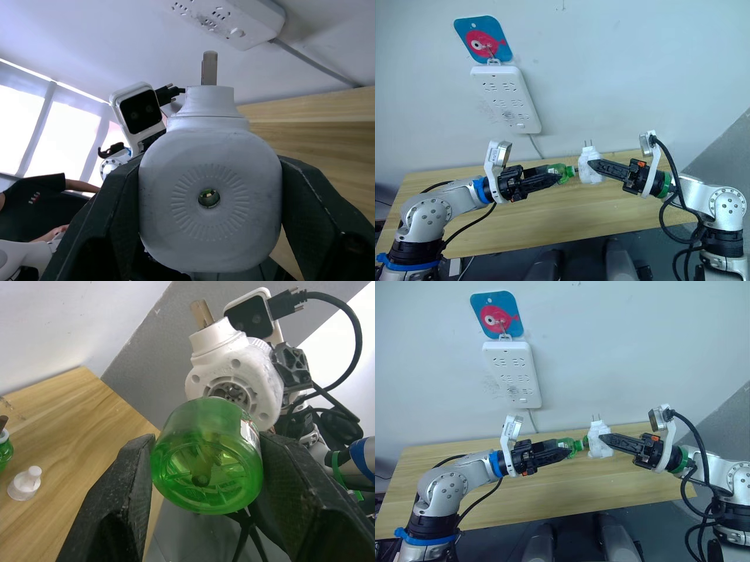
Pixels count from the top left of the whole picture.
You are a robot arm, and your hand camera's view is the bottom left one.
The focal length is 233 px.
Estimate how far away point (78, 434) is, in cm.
36.9
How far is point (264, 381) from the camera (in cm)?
13.3
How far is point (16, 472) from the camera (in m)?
0.270
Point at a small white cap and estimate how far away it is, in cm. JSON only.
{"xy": [24, 483], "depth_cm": 24.7}
